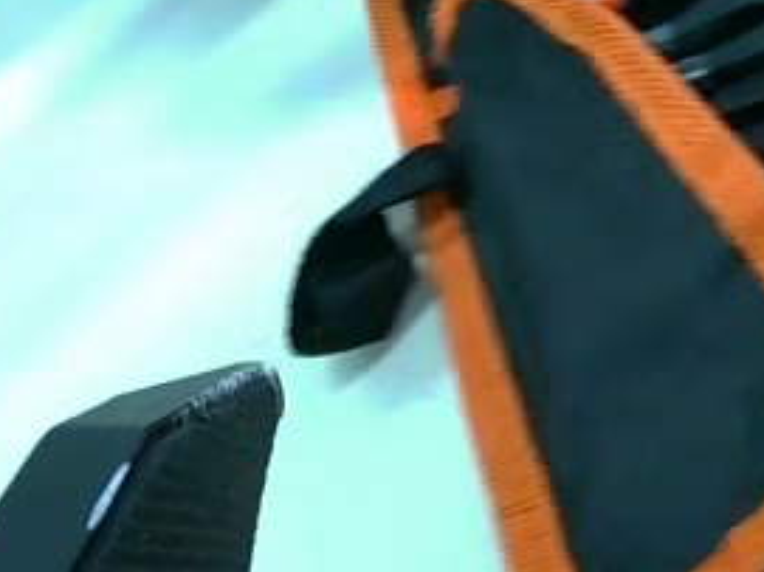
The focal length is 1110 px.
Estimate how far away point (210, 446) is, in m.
0.08
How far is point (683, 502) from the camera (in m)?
0.15
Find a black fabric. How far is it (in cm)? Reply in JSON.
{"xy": [666, 384], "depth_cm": 15.9}
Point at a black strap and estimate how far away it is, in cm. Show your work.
Position in the image: (353, 286)
Endpoints: (323, 228), (412, 269)
Apparent size = sqrt((412 - 323)**2 + (269 - 228)**2) = 98 px
Physical size ~ 1.8 cm
Depth = focal length * physical size / apparent size = 1110 * 1.8 / 98 = 20.4 cm
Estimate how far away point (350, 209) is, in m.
0.20
